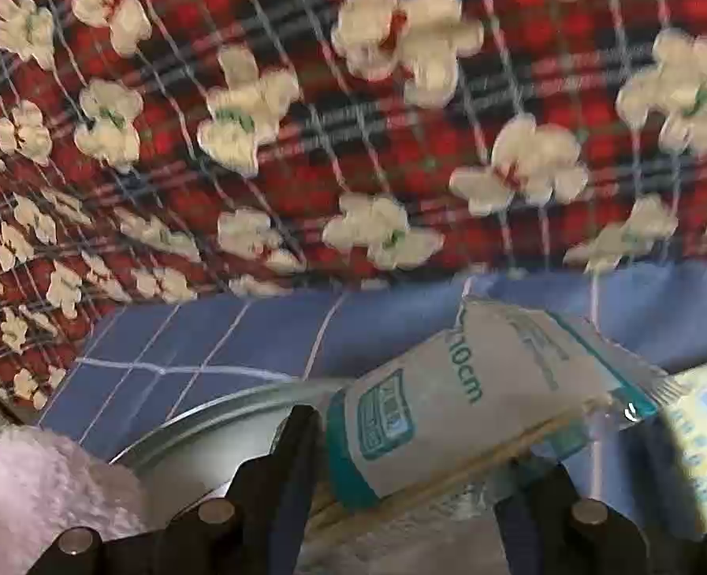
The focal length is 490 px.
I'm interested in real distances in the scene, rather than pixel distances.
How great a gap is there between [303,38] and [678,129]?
0.20m

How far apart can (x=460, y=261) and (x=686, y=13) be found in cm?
20.6

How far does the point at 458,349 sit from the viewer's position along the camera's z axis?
0.307 feet

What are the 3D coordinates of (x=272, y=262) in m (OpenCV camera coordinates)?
(-0.061, -0.019, 0.362)

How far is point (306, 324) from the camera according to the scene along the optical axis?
1.140 ft

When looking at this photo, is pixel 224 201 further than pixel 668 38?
Yes

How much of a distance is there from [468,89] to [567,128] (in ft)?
0.18

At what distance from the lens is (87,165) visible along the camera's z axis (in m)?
0.32

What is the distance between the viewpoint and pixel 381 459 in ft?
0.30

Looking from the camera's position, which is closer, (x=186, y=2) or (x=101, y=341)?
(x=186, y=2)

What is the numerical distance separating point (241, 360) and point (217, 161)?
14.1 cm

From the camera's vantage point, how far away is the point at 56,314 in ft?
1.79

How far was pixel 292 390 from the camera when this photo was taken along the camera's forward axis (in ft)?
0.73

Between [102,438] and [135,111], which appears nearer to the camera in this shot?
[135,111]

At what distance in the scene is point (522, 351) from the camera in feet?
0.29

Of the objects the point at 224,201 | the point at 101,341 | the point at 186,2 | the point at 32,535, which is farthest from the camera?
the point at 101,341

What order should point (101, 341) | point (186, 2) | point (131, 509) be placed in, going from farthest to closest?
1. point (101, 341)
2. point (186, 2)
3. point (131, 509)

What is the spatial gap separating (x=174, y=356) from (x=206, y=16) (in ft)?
0.86

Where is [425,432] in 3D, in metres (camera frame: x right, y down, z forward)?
(0.013, 0.027, 0.088)

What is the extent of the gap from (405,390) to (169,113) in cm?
25.3

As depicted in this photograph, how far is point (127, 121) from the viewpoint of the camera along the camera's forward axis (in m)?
0.28

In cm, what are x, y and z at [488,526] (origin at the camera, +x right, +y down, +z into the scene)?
(5.7, 10.5, 18.8)

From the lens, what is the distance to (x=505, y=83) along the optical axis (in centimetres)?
21.6
